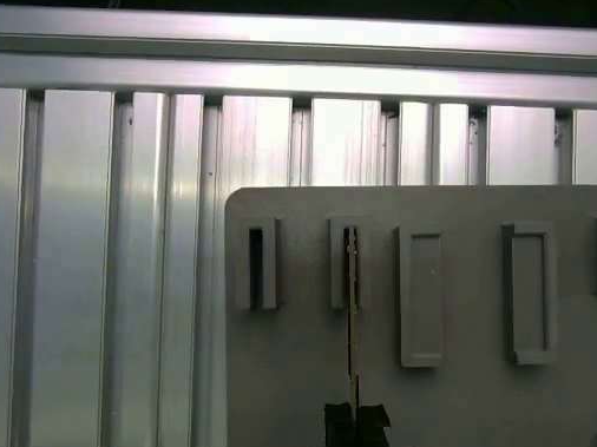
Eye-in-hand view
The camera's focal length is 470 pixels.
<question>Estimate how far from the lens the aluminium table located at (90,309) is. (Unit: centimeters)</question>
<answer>21.1</answer>
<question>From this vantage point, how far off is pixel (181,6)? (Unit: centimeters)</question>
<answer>108.8</answer>
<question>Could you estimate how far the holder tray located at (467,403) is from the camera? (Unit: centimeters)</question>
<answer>19.3</answer>
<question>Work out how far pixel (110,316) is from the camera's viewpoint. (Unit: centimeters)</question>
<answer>21.1</answer>
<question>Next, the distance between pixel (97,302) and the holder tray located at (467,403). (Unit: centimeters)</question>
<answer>16.9</answer>
